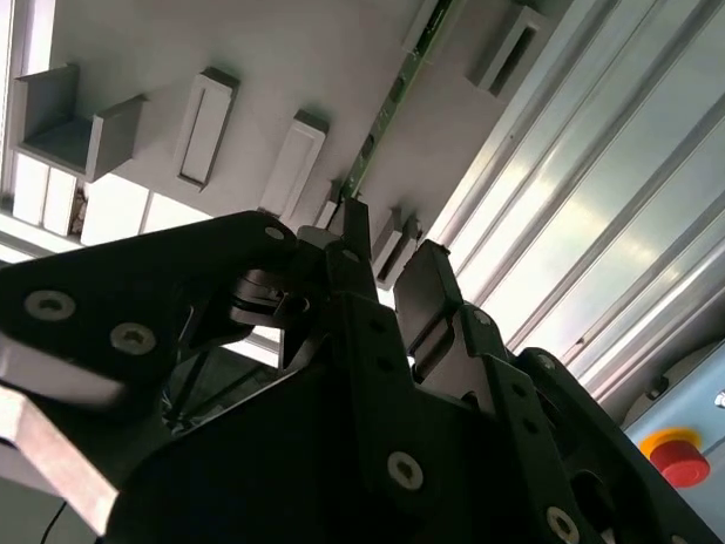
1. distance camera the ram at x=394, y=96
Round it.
about 21cm
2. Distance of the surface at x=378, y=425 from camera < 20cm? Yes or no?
yes
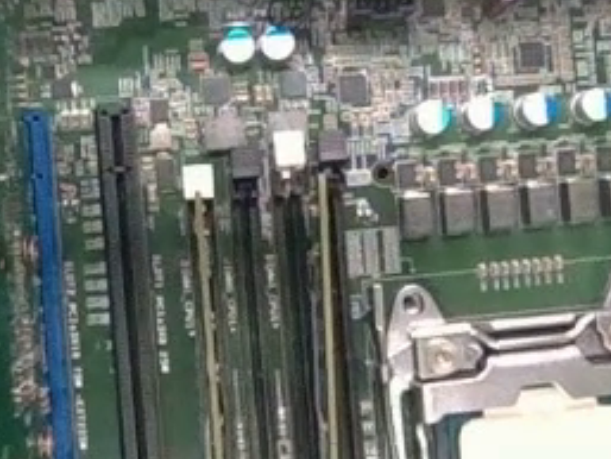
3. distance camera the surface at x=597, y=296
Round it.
about 24cm
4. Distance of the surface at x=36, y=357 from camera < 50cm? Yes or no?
yes
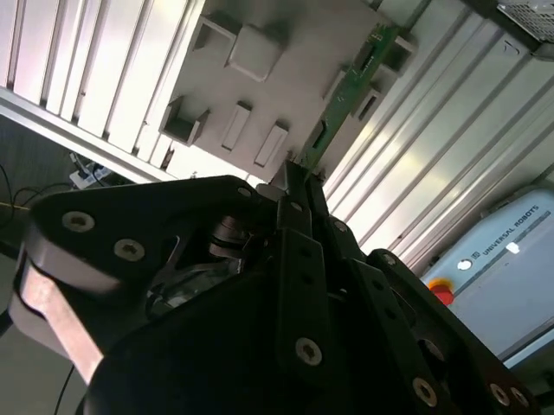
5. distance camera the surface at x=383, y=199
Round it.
about 44cm
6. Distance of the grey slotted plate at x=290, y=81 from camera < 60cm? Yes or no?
yes
